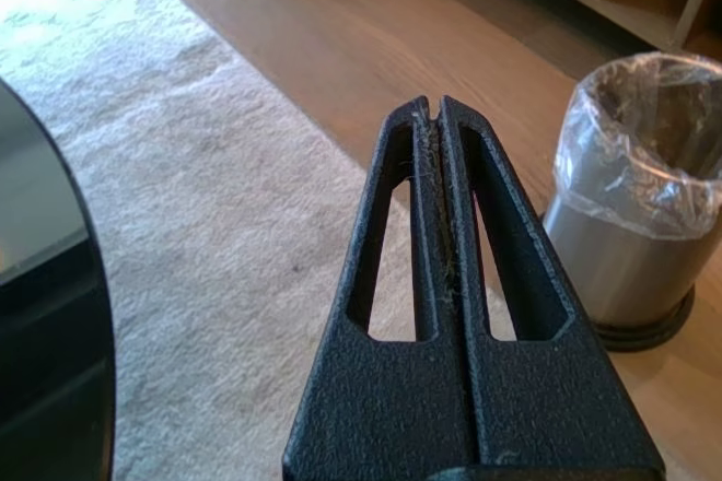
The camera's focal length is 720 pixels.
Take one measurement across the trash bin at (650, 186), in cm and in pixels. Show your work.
True span ≈ 22.5 cm
Endpoints: (567, 107), (716, 248)
Span in the image = √((716 − 567)² + (248 − 107)²) = 205 px
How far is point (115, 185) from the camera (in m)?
1.042
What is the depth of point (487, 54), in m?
1.290
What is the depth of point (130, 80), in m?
1.195
